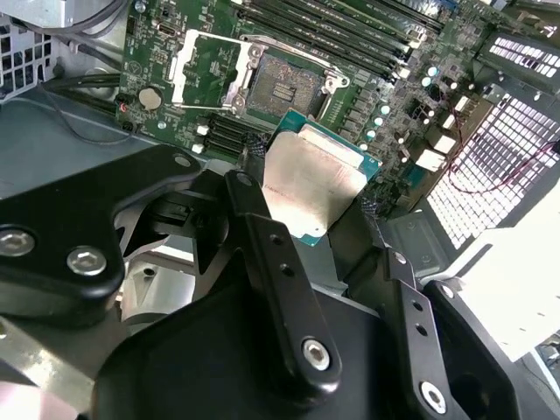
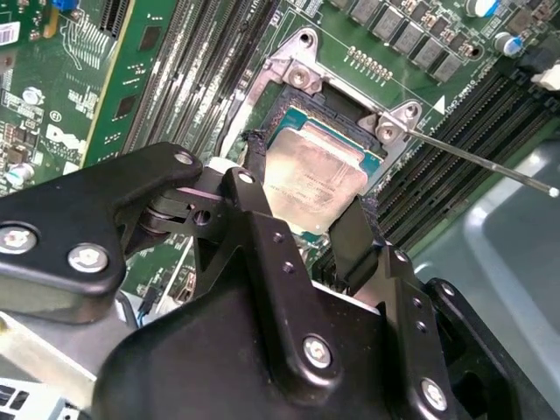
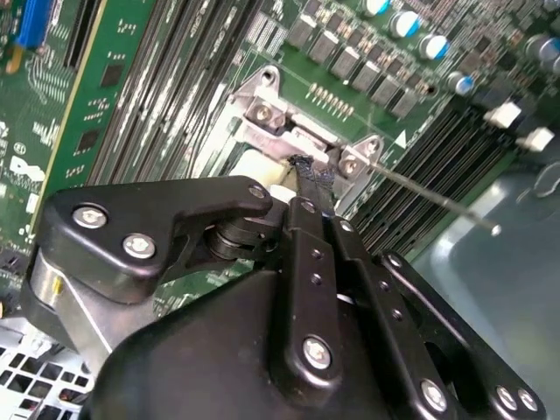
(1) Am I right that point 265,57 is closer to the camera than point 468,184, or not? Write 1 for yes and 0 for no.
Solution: 1
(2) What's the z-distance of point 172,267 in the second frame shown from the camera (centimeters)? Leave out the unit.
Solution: 21.5
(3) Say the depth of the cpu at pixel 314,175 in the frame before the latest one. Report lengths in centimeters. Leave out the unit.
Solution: 14.3
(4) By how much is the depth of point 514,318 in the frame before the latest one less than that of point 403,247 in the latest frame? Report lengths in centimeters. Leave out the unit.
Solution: 4.6
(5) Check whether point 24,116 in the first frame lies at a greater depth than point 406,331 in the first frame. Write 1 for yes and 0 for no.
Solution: 1
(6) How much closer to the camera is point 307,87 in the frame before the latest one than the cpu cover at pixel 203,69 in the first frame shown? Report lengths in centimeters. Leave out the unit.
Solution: 16.3
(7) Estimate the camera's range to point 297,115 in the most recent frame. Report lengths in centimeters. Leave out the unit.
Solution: 14.6
